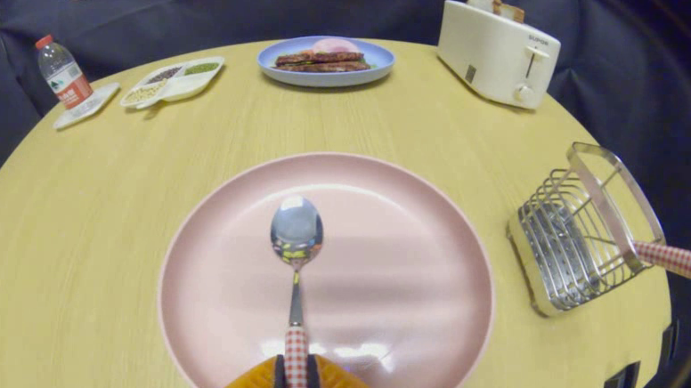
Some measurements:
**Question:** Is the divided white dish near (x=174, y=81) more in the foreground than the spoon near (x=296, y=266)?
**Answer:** No.

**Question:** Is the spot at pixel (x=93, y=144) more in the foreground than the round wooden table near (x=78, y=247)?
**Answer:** No.

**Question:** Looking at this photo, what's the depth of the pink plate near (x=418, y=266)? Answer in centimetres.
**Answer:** 17.4

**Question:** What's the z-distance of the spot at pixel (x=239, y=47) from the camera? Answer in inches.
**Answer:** 20.0

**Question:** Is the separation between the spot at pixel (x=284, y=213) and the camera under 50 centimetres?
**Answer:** Yes.

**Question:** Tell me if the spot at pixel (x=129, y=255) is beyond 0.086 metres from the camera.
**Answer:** Yes.

